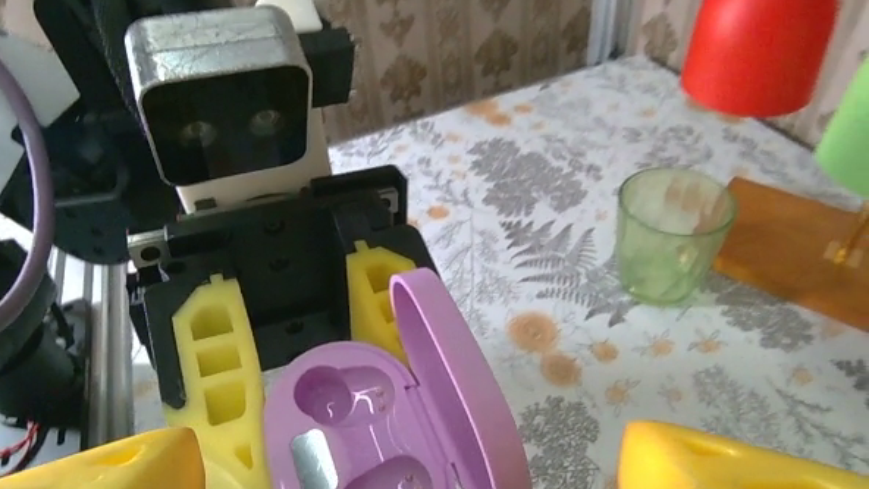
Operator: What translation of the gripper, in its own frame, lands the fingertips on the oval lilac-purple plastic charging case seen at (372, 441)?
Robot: 0.8 centimetres to the left, 3.1 centimetres down, 3.4 centimetres forward
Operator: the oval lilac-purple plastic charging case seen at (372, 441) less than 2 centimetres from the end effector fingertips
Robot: no
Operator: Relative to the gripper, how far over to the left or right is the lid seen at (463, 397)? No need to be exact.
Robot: 1 centimetre to the right
